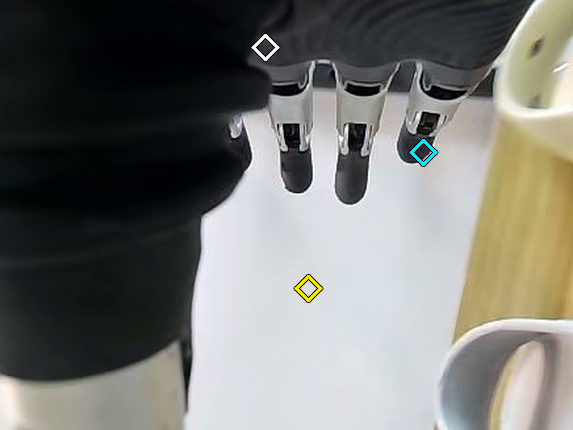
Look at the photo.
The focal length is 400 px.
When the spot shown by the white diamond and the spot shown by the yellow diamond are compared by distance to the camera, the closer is the spot shown by the white diamond.
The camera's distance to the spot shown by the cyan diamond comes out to 163 millimetres.
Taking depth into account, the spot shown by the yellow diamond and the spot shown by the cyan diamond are 327 millimetres apart.
